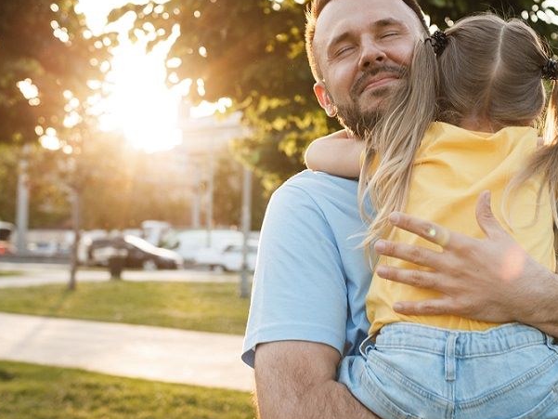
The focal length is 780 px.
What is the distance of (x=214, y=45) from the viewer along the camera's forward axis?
4357 millimetres

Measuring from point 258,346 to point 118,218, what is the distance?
4653 cm

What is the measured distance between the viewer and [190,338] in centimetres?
1141

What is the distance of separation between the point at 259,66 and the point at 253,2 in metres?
0.35

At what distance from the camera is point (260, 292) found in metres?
1.50

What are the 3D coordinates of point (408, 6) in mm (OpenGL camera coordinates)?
(383, 599, -2282)

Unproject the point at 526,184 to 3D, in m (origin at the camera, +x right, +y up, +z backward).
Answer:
(0.50, 0.05, -1.54)

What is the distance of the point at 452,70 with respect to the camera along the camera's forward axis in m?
1.66

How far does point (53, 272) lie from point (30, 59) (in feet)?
79.1

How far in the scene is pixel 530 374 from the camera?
136 cm

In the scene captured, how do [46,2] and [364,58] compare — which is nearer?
[364,58]

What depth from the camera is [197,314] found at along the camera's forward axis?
14758mm

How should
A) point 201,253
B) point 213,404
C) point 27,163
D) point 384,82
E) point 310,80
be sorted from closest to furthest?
point 384,82 → point 310,80 → point 213,404 → point 27,163 → point 201,253

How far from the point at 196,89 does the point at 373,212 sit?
10.3ft

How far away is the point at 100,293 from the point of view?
1958 cm

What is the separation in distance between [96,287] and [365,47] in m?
20.2

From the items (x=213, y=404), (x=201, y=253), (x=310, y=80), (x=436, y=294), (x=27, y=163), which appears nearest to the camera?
(x=436, y=294)

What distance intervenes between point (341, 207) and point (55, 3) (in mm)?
6469

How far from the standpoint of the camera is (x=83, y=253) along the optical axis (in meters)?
40.6

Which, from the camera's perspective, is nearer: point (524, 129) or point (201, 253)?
point (524, 129)

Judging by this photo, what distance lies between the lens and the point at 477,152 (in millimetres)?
1554

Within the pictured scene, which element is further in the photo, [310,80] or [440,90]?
[310,80]

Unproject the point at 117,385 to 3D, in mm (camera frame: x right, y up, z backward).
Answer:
(-1611, -1758, -7899)
